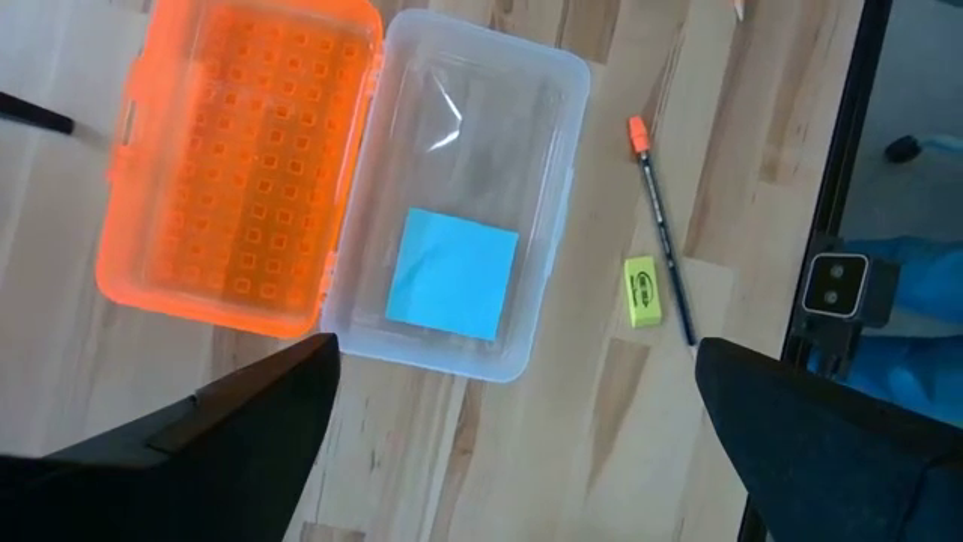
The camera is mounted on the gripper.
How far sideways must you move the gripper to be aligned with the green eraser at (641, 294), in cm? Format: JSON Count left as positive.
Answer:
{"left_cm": -10.1}
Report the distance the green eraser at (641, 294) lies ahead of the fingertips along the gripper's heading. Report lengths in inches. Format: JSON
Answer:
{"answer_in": 8.9}
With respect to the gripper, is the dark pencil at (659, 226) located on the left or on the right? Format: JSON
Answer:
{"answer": "right"}
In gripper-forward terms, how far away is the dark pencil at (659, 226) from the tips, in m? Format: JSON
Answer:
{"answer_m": 0.248}
